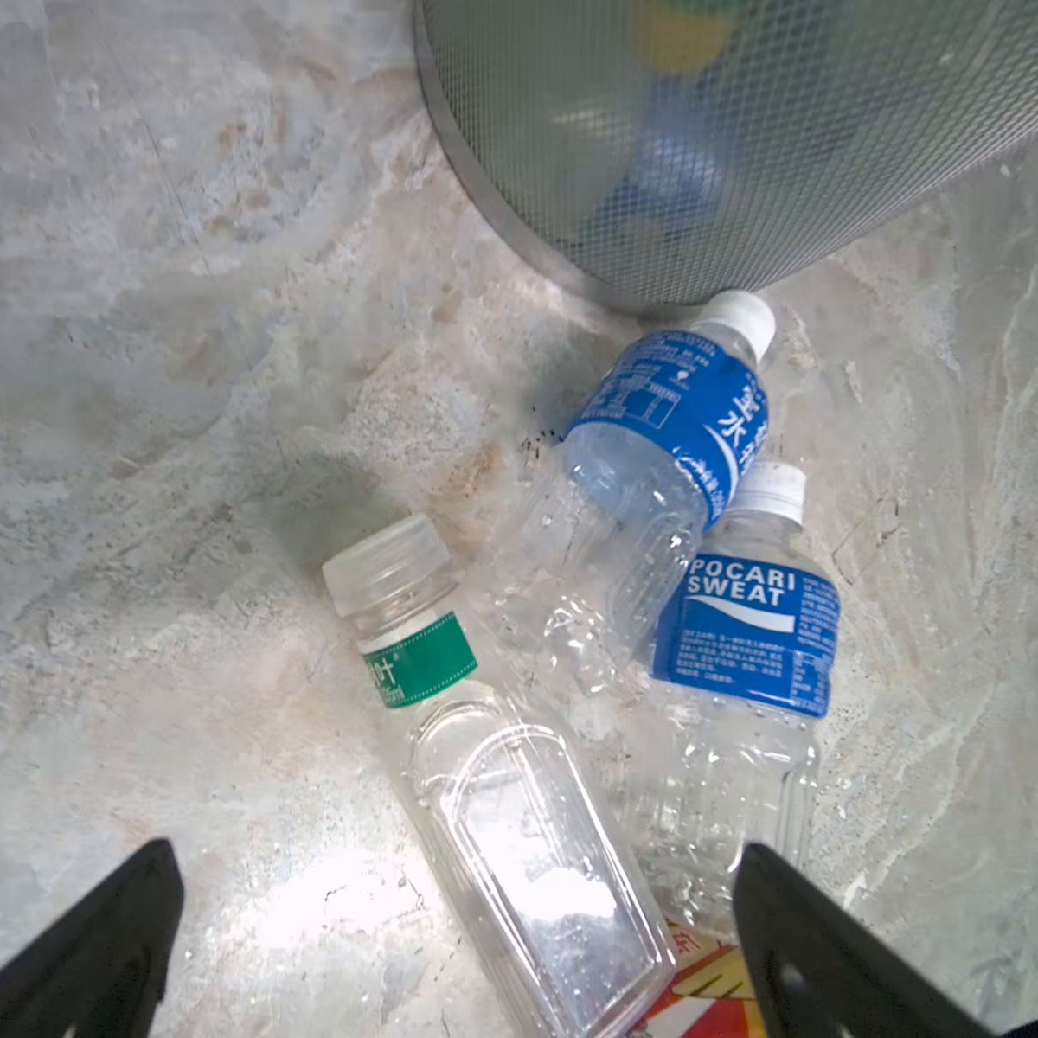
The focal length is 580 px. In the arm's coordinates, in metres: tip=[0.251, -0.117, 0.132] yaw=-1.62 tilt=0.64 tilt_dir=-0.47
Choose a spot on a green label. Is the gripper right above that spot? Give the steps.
Green label: pixel (430, 661)
Spot straight below the gripper: (348, 719)
Offset right in the image ≈ 0.018 m
Offset up in the image ≈ 0.023 m
Image right, in the arm's axes = (cos(yaw), sin(yaw)) = (cos(-1.62), sin(-1.62)) = (-0.049, -0.999)
Image up, in the arm's axes = (-sin(yaw), cos(yaw)) = (0.999, -0.049)
Move = offset right × image right + offset up × image up = 0.018 × (-0.049, -0.999) + 0.023 × (0.999, -0.049) = (0.022, -0.019) m
Goal = tip + move = (0.251, -0.117) + (0.022, -0.019) = (0.273, -0.136) m
Length of the move = √(0.022² + (-0.019)²) = 0.029 m
Lined up (within 0.02 m)? 0.029 ≥ 0.02, so no
